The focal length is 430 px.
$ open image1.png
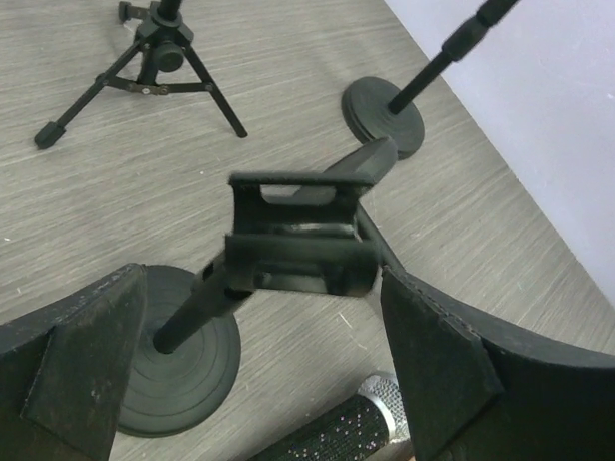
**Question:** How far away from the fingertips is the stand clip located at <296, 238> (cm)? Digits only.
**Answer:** 2.1

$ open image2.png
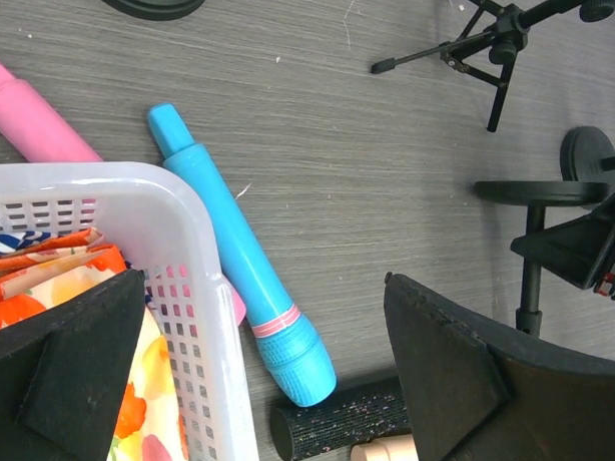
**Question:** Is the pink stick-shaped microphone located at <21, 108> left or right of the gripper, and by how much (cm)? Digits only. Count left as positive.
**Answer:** 14.0

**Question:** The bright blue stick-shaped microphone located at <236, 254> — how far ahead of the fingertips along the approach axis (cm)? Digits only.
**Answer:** 9.3

